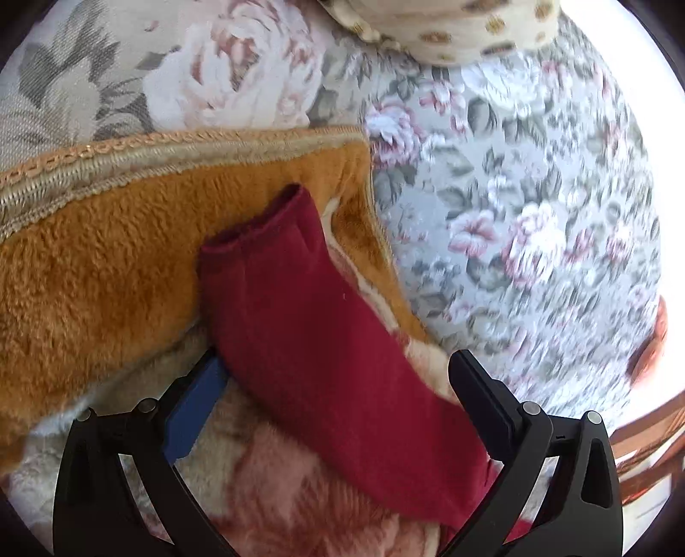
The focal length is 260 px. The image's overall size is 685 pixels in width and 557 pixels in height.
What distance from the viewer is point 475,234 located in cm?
28.0

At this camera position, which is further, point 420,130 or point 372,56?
point 420,130

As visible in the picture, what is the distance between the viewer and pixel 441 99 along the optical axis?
0.223m

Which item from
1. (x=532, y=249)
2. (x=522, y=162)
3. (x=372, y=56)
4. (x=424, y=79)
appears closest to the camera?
(x=372, y=56)

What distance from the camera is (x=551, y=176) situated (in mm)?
252

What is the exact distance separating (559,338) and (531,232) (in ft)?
0.707

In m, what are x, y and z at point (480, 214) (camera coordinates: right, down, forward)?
(0.165, -0.077, 0.271)

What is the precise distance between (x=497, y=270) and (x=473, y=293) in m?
0.044

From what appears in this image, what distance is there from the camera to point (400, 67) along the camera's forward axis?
20.7cm

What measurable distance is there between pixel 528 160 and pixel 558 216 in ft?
0.316

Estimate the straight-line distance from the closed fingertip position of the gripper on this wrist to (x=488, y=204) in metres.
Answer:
0.256

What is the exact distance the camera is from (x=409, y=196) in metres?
0.273

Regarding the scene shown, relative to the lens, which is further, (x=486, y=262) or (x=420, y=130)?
(x=486, y=262)

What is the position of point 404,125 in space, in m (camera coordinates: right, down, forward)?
(0.068, -0.163, 0.237)

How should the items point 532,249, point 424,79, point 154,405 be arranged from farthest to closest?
1. point 532,249
2. point 424,79
3. point 154,405

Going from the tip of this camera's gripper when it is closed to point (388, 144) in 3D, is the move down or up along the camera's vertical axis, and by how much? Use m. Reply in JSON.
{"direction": "up", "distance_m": 0.178}

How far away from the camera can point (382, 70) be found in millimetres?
204

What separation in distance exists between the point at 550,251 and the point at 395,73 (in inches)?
12.27

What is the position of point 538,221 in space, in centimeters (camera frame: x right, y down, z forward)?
(26.8, -7.9, 27.4)

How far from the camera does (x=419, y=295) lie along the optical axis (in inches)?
12.20

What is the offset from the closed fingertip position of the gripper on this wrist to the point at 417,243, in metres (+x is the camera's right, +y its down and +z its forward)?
(0.090, -0.077, 0.162)

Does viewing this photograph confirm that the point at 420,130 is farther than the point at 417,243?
No

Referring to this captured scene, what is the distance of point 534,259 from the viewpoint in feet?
0.952

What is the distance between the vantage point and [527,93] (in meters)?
0.212

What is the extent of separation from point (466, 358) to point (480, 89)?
0.998ft

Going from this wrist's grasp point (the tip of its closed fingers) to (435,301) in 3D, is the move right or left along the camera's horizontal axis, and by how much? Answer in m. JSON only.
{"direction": "right", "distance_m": 0.121}

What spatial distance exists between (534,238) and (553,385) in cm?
32.2
